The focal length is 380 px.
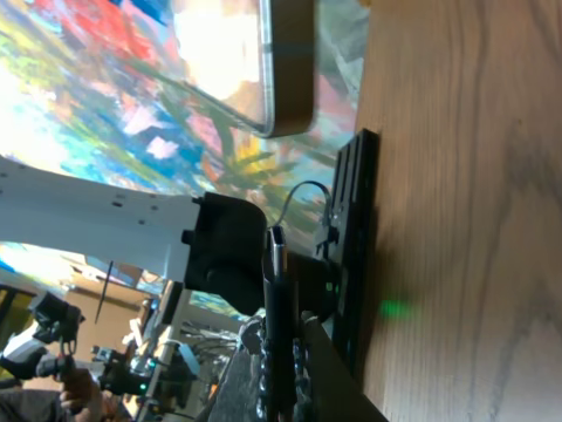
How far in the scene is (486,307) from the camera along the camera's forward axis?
236 mm

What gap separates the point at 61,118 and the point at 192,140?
46.1 centimetres

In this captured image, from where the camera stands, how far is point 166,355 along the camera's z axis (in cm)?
131.3

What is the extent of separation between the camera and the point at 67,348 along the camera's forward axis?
3.404 feet

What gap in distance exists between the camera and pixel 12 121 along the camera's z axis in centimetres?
130.7

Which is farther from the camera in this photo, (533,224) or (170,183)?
(170,183)

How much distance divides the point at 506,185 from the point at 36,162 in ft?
5.783

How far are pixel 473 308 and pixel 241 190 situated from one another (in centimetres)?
118.8

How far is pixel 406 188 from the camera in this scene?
36.4 centimetres

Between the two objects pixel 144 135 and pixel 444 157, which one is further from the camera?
pixel 144 135

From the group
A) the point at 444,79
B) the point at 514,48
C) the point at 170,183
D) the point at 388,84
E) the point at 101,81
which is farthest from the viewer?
the point at 170,183

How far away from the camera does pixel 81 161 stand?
1.457 m

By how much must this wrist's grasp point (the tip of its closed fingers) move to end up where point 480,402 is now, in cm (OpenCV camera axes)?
(11.6, 7.5, 12.3)

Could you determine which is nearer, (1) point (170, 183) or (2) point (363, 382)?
(2) point (363, 382)

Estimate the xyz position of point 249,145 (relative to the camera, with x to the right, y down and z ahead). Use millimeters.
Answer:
(-95, -197, 1150)

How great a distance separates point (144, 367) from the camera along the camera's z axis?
1.332m

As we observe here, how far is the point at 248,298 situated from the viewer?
1.092ft

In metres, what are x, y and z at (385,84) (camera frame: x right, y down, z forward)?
(0.134, -0.162, 0.489)

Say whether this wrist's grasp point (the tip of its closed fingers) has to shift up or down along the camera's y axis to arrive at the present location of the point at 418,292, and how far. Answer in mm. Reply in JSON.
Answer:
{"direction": "down", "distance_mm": 29}

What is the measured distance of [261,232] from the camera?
341mm

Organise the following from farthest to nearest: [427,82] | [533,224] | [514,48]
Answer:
[427,82]
[514,48]
[533,224]

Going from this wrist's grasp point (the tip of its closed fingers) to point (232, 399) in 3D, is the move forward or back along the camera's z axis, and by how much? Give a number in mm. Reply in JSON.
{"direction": "back", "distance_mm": 29}

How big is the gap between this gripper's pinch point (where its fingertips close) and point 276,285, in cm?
2.3

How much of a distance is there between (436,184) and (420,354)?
0.139 m

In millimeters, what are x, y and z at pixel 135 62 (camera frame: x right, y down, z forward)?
(-368, -374, 944)

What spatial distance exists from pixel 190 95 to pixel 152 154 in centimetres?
37.2

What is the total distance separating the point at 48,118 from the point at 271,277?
144.2 cm
